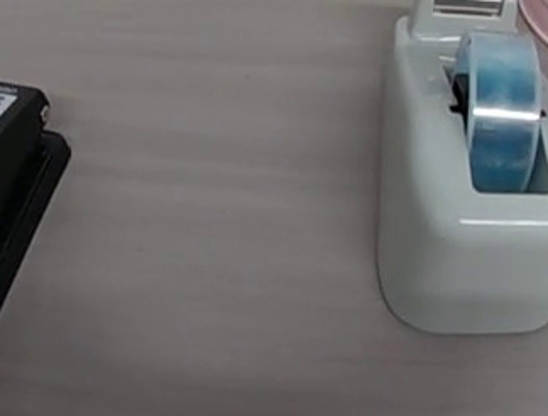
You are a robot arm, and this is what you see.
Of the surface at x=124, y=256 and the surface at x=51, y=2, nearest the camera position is the surface at x=124, y=256.
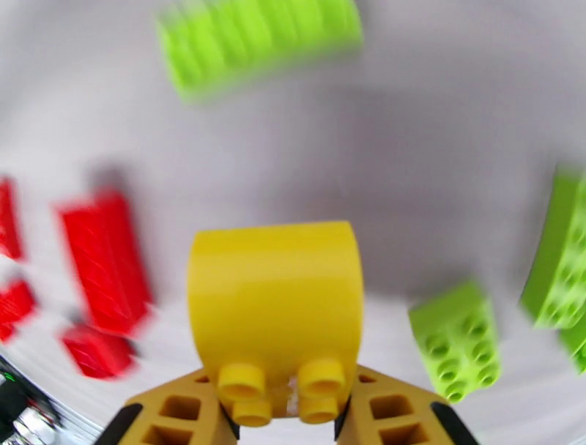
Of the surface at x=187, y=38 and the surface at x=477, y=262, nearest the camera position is the surface at x=187, y=38.
